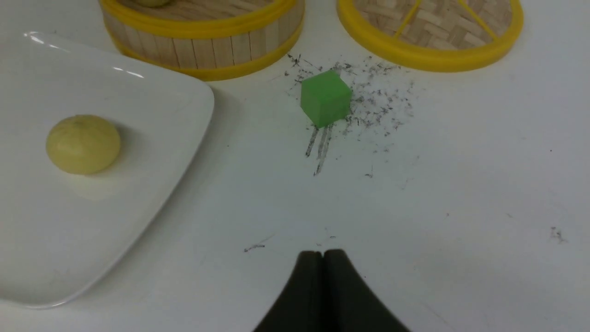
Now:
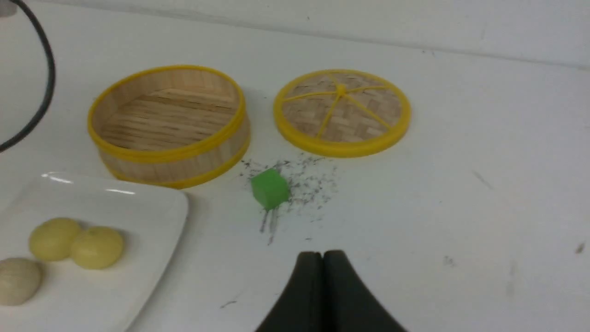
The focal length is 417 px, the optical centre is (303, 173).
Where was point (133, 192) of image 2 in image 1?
[142, 76]
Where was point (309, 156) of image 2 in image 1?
[378, 61]
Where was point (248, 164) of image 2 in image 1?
[296, 61]
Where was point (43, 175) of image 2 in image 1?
[24, 34]
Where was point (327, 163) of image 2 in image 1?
[402, 76]
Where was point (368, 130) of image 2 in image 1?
[467, 36]
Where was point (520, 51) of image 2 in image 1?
out of view
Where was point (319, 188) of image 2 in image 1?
[388, 107]
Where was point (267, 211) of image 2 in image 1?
[317, 129]
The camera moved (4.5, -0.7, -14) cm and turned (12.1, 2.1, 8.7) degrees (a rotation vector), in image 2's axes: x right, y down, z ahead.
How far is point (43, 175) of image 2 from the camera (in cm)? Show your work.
Same point in image 1: (24, 34)
Lens distortion: small
Corrected for the turn = (24, 34) rotated by (-12.1, -2.1, -8.7) degrees = (1, 168)
Parallax in x = 1 - 43 = -42 px
Pixels from centre = 1 - 303 = -302 px
Depth = (focal length * move right - pixels from centre * move ahead) / parallax = (417 * 4.5 - (-302) * (-14)) / (-42) = (1876.5 - 4228) / (-42) = -2351.5 / (-42) = 56.0 cm
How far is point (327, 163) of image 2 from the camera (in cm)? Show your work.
Same point in image 1: (402, 76)
Lens distortion: small
Corrected for the turn = (402, 76) rotated by (-12.1, -2.1, -8.7) degrees = (375, 154)
Parallax in x = 375 - 327 = 48 px
Pixels from centre = 375 - 303 = 72 px
Depth = (focal length * move right - pixels from centre * move ahead) / parallax = (417 * 4.5 - 72 * (-14)) / 48 = (1876.5 - (-1008)) / 48 = 2884.5 / 48 = 60.1 cm
